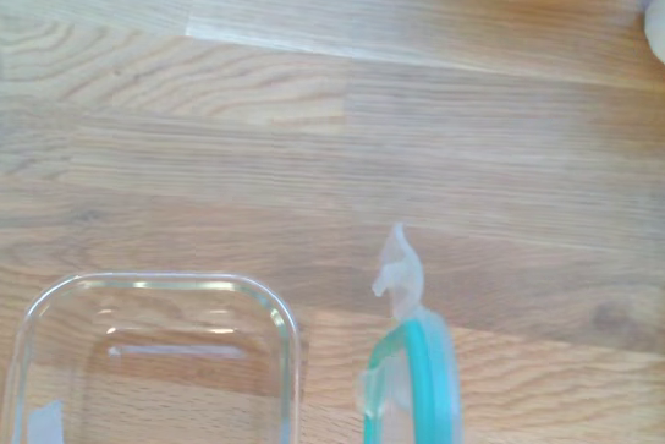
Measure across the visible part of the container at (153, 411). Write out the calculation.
Actual span: about 14.8 cm
Edges: (3, 412), (296, 412)
Span in the image = 296 - 3 = 293 px
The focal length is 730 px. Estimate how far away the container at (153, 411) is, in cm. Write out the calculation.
Distance = focal length * actual span / span in the image = 730 * 14.8 / 293 = 36.9 cm
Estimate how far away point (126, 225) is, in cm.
40.2
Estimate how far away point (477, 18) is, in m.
0.44
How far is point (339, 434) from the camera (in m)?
0.37
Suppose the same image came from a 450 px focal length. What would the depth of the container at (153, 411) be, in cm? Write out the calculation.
Distance = focal length * actual span / span in the image = 450 * 14.8 / 293 = 22.7 cm
